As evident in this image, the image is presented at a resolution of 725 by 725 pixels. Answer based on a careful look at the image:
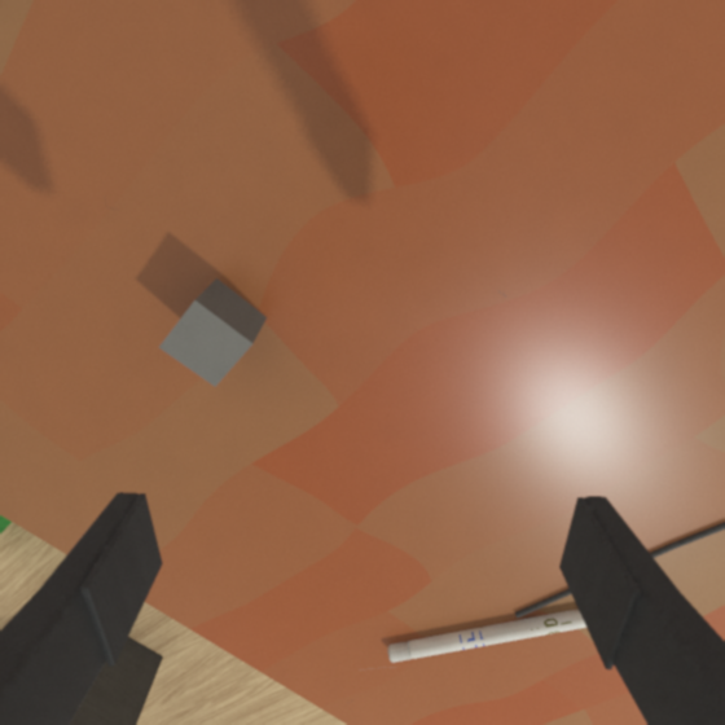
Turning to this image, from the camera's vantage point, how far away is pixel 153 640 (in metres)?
1.489

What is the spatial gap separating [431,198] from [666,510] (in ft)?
0.610

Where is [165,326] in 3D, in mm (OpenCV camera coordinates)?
(-78, -14, 186)

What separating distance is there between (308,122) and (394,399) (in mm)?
109

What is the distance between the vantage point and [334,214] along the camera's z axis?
0.536 feet

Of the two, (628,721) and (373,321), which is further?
(628,721)

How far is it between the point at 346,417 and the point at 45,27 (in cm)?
16.5

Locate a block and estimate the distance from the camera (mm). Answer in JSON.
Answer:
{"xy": [214, 333], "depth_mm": 160}

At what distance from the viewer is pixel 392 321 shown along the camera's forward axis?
0.596ft

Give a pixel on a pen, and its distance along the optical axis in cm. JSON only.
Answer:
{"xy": [487, 636], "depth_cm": 26.0}

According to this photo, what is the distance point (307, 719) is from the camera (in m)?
1.686

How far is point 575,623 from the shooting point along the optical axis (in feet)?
0.825

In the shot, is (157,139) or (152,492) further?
(152,492)

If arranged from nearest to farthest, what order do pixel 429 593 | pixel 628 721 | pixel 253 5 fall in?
pixel 253 5 → pixel 429 593 → pixel 628 721

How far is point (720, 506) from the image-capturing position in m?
0.221

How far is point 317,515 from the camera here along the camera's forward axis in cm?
23.1

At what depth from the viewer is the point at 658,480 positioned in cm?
21.5

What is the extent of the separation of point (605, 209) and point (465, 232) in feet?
0.155

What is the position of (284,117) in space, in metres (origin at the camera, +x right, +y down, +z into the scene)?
(-0.025, -0.078, 0.150)
